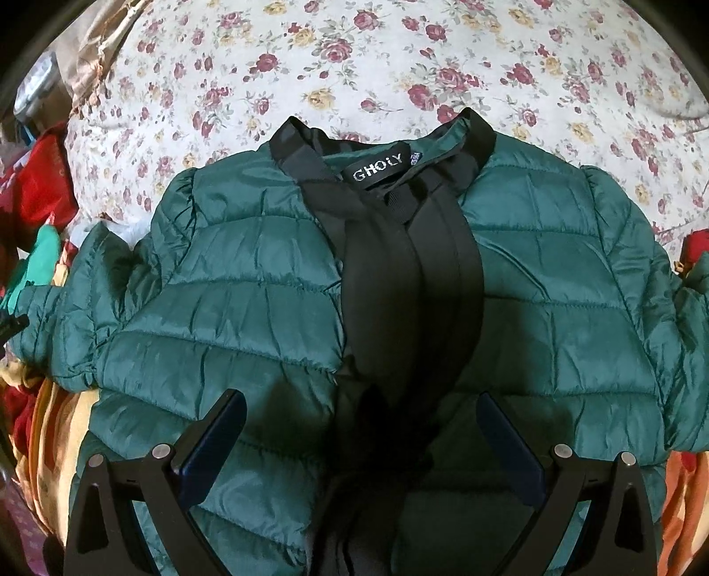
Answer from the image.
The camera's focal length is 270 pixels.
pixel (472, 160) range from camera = 15.5 cm
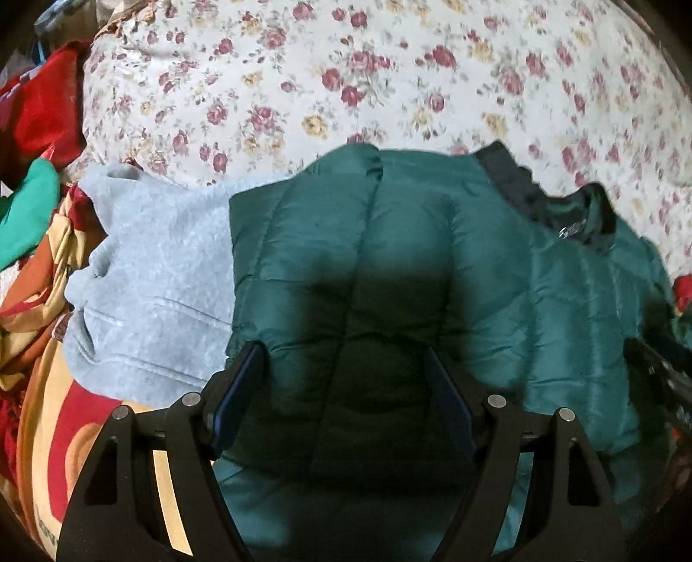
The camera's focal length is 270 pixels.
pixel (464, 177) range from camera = 16.5 cm
